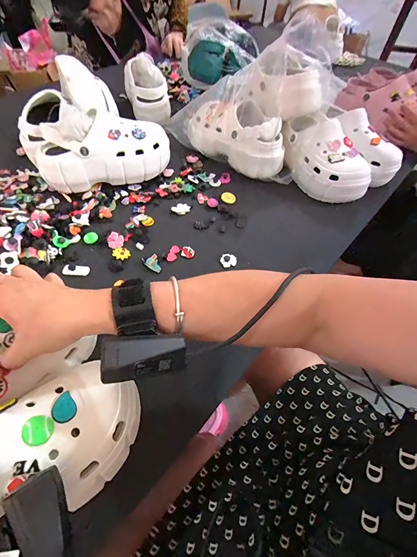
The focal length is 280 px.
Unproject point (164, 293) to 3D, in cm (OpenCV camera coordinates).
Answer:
(-4.1, 1.4, 26.1)

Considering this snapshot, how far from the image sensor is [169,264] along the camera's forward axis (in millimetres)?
473

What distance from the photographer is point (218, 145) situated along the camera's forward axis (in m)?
0.617

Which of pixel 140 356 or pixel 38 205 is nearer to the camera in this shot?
pixel 140 356

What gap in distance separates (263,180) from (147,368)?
0.482 m

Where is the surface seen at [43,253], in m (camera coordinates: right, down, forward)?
(-0.271, -0.041, 0.460)

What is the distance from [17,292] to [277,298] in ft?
0.790

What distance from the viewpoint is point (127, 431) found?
0.931 feet

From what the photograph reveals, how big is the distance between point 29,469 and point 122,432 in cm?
7.8

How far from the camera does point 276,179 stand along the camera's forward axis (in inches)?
22.70

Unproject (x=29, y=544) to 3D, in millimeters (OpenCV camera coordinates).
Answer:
(-117, 174, 183)

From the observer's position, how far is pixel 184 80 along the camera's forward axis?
840mm

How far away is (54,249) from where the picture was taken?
1.533ft

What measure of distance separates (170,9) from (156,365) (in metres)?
1.400

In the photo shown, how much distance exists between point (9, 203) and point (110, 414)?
0.465 m

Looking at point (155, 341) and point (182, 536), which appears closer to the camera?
point (155, 341)

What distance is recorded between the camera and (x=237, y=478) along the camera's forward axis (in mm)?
465

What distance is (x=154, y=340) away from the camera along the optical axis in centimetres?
24.2

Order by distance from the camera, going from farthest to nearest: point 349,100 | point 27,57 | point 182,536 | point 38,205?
point 27,57 > point 349,100 > point 38,205 > point 182,536

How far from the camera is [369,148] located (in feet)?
1.925

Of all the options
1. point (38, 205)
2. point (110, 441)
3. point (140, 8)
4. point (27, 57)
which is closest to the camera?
point (110, 441)

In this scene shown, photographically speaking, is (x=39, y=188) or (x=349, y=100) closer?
(x=39, y=188)

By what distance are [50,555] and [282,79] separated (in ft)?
2.186
